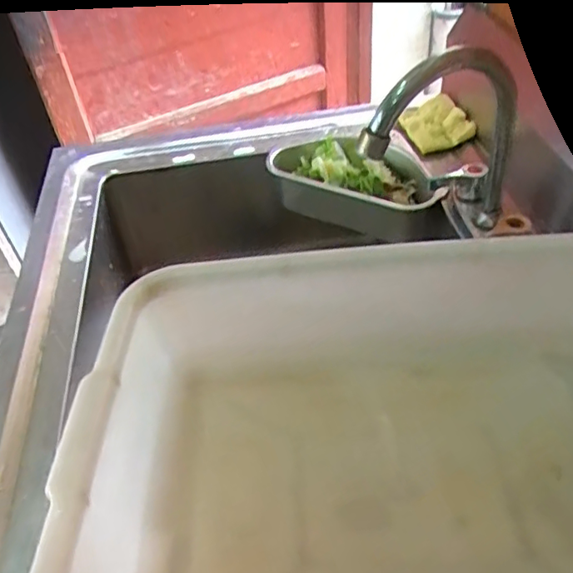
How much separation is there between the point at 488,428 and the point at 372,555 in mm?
127

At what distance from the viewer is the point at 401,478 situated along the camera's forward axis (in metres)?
0.40

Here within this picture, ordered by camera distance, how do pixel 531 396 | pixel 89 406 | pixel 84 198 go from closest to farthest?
pixel 89 406, pixel 531 396, pixel 84 198

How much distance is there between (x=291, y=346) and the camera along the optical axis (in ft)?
1.52

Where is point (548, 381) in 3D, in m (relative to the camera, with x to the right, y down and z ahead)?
(0.200, 0.072, 0.427)

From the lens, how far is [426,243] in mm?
434

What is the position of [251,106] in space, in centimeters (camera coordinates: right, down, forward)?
(-9.3, -47.2, 145.9)

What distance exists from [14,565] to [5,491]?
0.06 m

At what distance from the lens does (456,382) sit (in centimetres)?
43.8

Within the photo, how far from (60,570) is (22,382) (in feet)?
0.82

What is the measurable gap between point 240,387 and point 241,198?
0.40 m

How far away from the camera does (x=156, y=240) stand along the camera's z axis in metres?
0.82

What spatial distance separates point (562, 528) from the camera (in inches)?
14.57

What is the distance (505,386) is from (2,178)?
3.592 feet

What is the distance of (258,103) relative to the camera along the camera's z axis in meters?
1.47

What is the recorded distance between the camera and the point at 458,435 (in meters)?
0.41

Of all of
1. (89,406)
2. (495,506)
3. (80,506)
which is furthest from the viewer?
(495,506)

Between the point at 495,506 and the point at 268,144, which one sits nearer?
the point at 495,506

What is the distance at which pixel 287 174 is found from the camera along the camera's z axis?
0.72m

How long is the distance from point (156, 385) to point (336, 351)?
0.15m

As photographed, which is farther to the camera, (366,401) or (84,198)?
(84,198)

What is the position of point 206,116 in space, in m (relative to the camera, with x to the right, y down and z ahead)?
(-0.200, -0.428, 1.400)

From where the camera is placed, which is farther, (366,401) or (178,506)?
(366,401)
